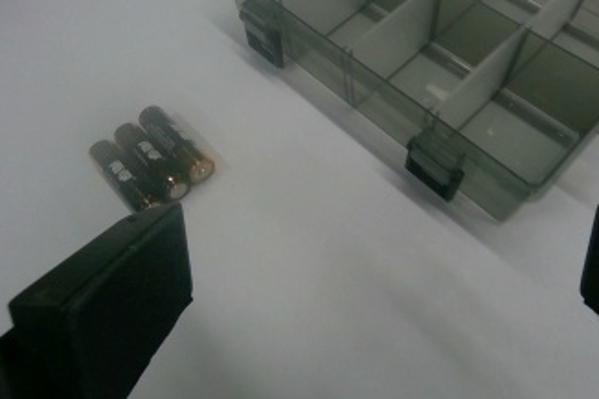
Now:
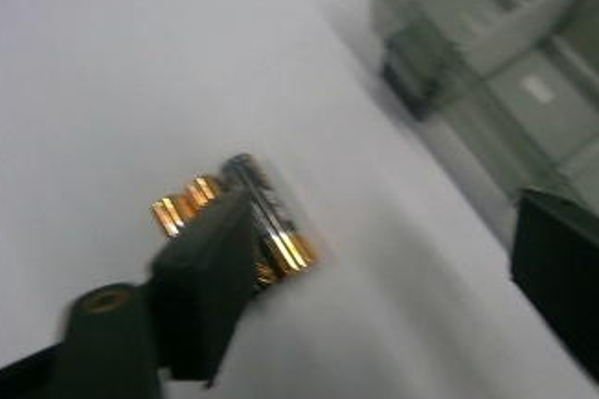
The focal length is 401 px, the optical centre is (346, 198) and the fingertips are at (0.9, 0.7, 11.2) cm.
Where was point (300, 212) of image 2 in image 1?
[198, 137]
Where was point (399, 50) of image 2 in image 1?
[248, 16]
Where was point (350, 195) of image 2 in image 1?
[236, 124]
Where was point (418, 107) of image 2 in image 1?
[274, 57]
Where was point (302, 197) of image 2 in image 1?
[201, 130]
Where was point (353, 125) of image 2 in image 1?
[235, 81]
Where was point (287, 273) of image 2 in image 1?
[190, 173]
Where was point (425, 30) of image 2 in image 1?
out of view
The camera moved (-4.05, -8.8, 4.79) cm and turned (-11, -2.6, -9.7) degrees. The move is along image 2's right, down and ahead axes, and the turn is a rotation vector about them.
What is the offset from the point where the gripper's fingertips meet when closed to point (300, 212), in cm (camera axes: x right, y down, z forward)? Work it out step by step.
Same point in image 1: (198, 137)
Lens distortion: small
With the camera's turn undone = (198, 137) rotated by (11, 2.6, 9.7) degrees = (230, 33)
Parallax in y = 33 - 212 = -179 px
Pixels from centre = 33 - 198 = -165 px
Depth = (focal length · move down - pixels from centre · move ahead) / parallax = (401 · (-8.8) - (-165) · 4.79) / (-179) = (-3528.8 - (-790.35)) / (-179) = -2738.45 / (-179) = 15.3 cm
Right of the camera = (x - centre x) · depth / focal length = (300 - 346) · 15.3 / 401 = -1.8 cm
Down from the camera = (y - centre y) · depth / focal length = (212 - 198) · 15.3 / 401 = 0.5 cm
Offset = (right, down, depth) - fingertips = (-1.8, 0.5, 15.3) - (0.9, 0.7, 11.2) = (-2.7, -0.2, 4.1) cm
Between the fingers? no
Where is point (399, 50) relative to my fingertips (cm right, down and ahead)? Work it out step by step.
Same point in image 1: (248, 16)
Lens distortion: small
With the camera's turn undone = (248, 16) rotated by (11, 2.6, 9.7) degrees = (299, -99)
Parallax in y = -99 - 50 = -149 px
Pixels from centre = -99 - 198 = -297 px
Depth = (focal length · move down - pixels from centre · move ahead) / parallax = (401 · (-8.8) - (-297) · 4.79) / (-149) = (-3528.8 - (-1422.63)) / (-149) = -2106.17 / (-149) = 14.1 cm
Right of the camera = (x - centre x) · depth / focal length = (399 - 346) · 14.1 / 401 = 1.9 cm
Down from the camera = (y - centre y) · depth / focal length = (50 - 198) · 14.1 / 401 = -5.2 cm
Offset = (right, down, depth) - fingertips = (1.9, -5.2, 14.1) - (0.9, 0.7, 11.2) = (1.0, -5.9, 2.9) cm
Between the fingers? no
